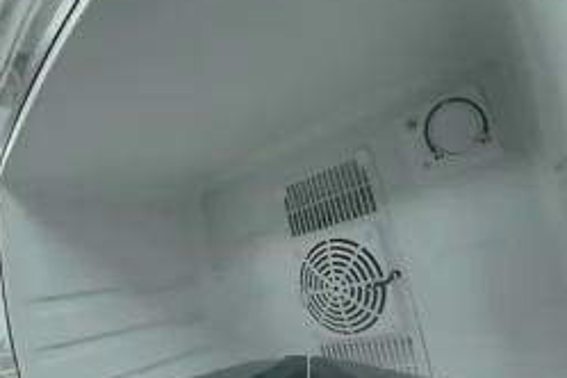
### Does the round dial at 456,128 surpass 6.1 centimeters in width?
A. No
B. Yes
A. No

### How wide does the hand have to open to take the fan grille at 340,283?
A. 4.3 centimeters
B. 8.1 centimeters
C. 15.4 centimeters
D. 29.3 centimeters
B. 8.1 centimeters

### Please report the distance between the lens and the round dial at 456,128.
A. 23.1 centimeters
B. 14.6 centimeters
A. 23.1 centimeters

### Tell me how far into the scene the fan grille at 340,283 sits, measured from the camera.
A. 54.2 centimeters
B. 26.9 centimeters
B. 26.9 centimeters

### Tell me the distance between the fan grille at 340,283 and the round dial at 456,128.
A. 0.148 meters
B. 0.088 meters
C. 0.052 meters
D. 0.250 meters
A. 0.148 meters

